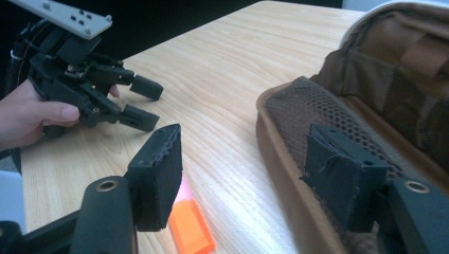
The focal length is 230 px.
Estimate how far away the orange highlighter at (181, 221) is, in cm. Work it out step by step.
Real size ≈ 2.4 cm
Edges: (170, 226), (200, 213)
Size in pixels = √((200 - 170)² + (226 - 213)²) = 33 px
Distance from the camera = focal length × real size / size in pixels = 230 × 2.4 / 33 = 16.7 cm
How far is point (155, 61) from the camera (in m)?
0.433
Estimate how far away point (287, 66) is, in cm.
33.9
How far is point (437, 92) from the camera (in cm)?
14.5
